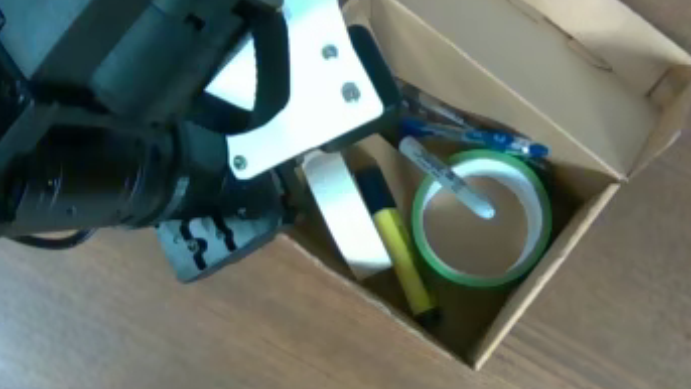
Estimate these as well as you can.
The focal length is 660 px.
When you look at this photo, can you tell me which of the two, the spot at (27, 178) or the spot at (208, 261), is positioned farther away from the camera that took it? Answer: The spot at (208, 261) is the more distant one.
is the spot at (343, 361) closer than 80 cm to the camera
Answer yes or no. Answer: yes
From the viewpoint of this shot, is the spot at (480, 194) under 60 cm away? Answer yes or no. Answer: yes
